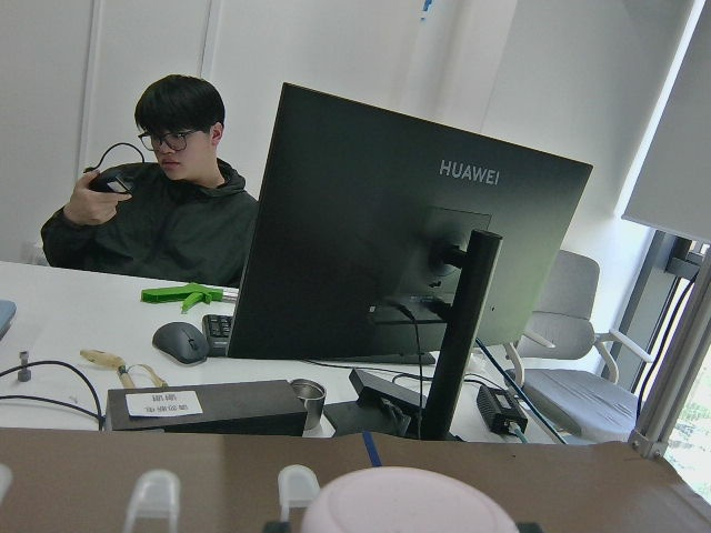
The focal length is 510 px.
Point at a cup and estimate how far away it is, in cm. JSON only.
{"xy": [312, 393], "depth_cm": 75.4}
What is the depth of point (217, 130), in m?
1.29
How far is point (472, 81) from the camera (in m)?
1.89
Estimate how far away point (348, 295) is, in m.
0.64
